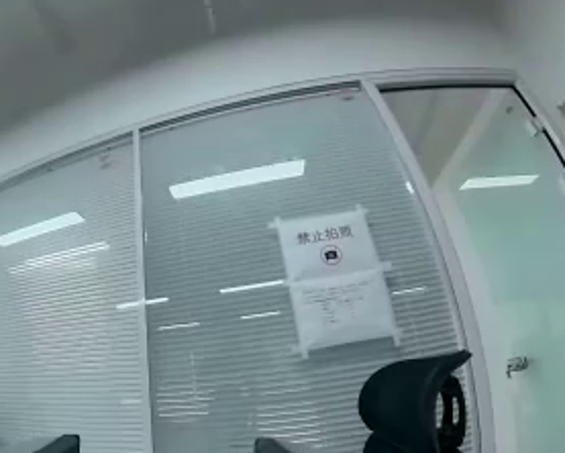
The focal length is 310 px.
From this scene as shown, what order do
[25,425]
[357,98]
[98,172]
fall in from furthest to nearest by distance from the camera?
[357,98] > [98,172] > [25,425]

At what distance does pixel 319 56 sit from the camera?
1.573 meters

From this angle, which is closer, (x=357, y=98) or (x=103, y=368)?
(x=103, y=368)

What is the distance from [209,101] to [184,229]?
0.666 metres

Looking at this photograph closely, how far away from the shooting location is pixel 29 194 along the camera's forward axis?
3.985 feet

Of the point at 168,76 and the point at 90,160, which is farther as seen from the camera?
the point at 168,76

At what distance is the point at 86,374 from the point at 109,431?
0.224m

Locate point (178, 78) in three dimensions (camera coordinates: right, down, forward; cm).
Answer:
(-48.5, -78.5, 152.2)

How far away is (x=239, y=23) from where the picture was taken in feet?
5.705

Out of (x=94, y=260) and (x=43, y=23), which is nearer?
(x=94, y=260)

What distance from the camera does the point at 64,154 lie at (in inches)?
51.09

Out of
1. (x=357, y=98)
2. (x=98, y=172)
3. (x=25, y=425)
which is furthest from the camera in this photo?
(x=357, y=98)

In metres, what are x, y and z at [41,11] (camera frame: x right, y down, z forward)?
(-1.443, -1.595, 1.542)

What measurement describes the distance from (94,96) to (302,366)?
5.597 feet

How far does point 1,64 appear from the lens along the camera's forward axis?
164.1cm

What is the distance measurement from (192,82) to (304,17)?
2.626ft

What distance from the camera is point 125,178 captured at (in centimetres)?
123.6

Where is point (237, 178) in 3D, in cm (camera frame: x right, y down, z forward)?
(-16.8, -18.9, 123.0)

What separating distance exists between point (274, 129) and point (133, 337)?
1.008 m

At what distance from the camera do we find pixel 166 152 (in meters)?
1.301

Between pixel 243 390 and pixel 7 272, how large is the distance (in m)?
1.183

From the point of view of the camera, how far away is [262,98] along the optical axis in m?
1.424

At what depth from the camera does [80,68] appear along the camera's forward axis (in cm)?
167.3
